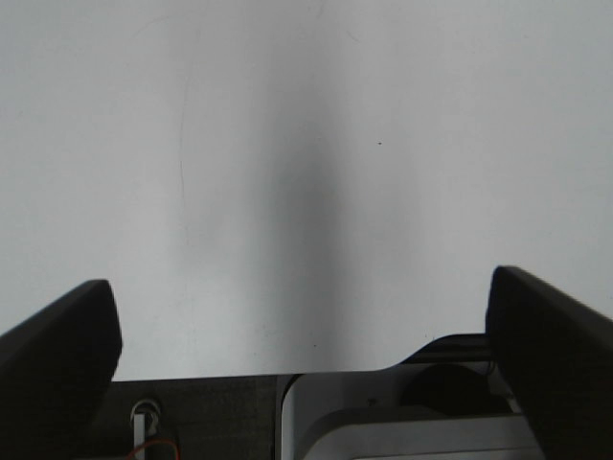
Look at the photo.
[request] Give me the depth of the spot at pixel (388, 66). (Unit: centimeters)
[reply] 33.1
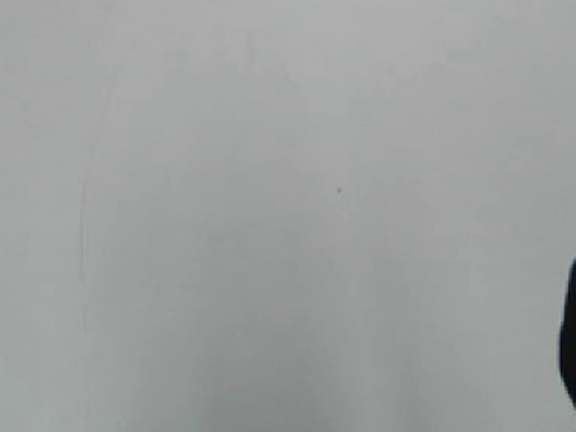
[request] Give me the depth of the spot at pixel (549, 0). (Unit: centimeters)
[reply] 48.4
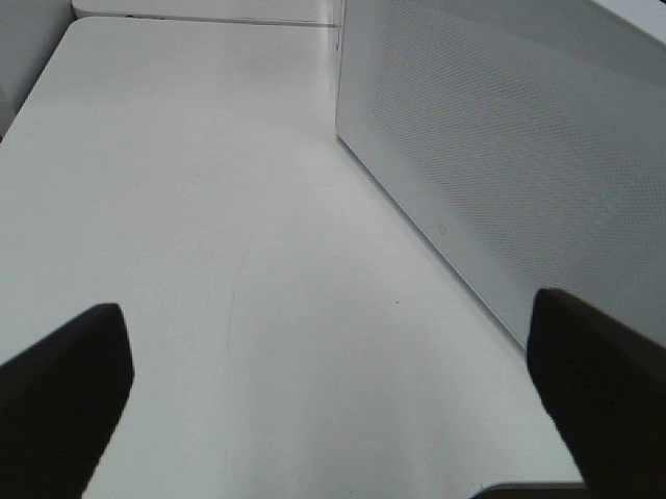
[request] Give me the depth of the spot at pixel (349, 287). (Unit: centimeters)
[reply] 42.9
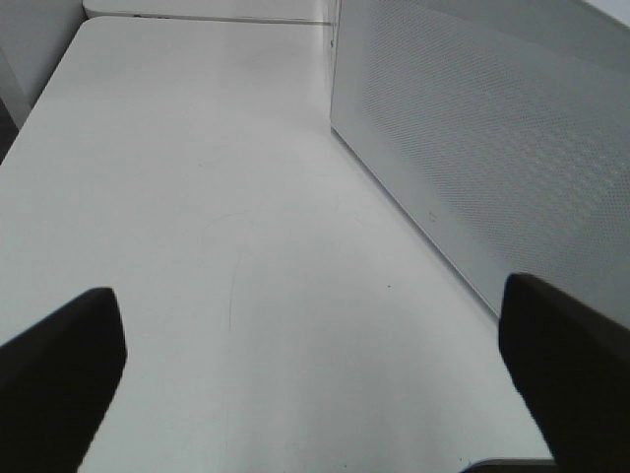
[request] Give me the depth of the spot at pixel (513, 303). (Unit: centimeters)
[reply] 11.6
